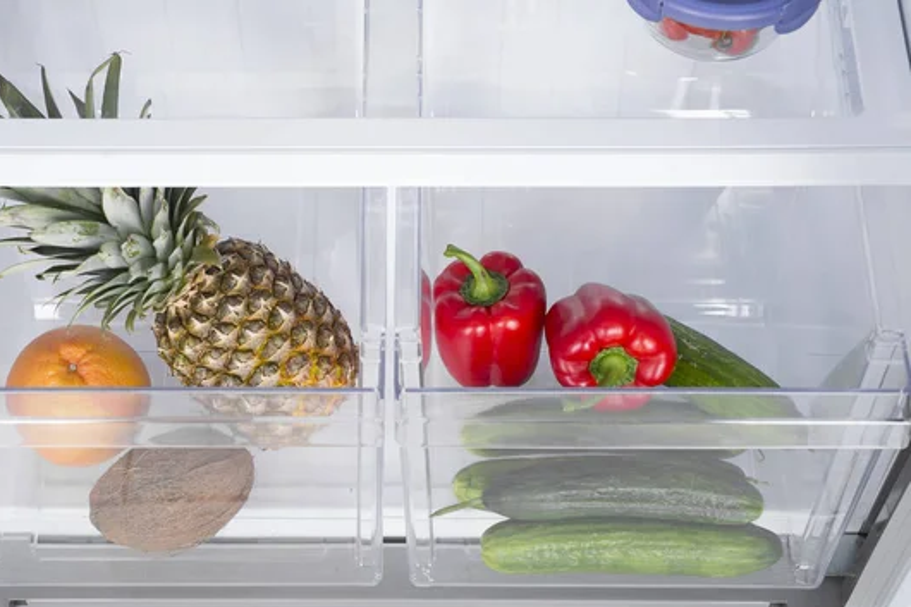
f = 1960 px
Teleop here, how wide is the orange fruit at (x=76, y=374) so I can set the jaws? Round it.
Approximately 0.1 m
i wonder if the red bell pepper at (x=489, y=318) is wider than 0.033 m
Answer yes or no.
Yes
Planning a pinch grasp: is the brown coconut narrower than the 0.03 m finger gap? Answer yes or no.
No
